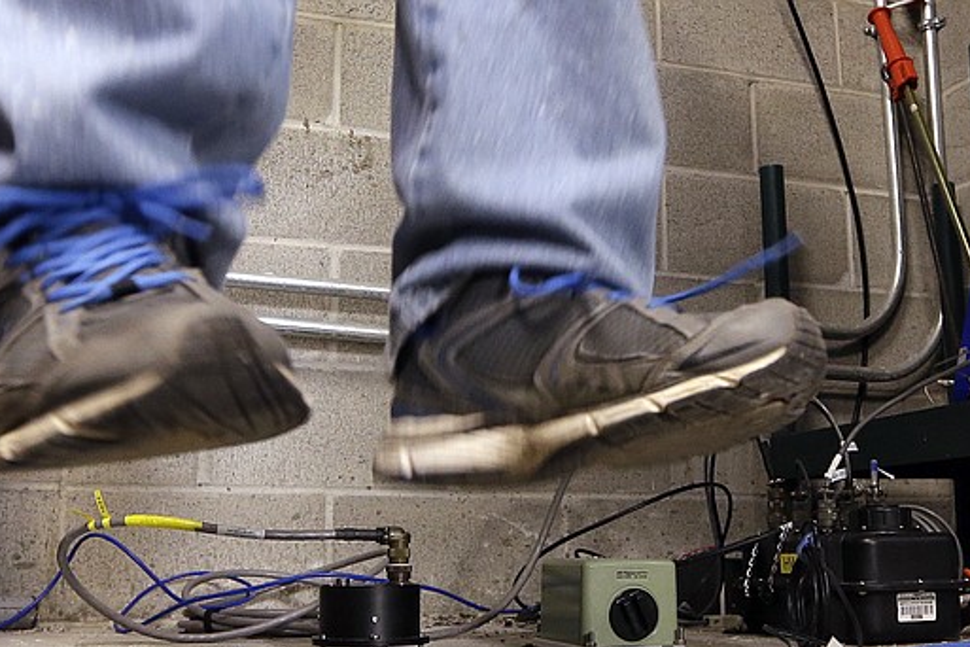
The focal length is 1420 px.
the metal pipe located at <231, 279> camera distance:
1.69 meters.
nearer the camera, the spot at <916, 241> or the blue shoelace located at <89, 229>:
The blue shoelace located at <89, 229>.
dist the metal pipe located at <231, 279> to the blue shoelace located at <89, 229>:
0.93 meters.
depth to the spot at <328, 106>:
1.77 meters.
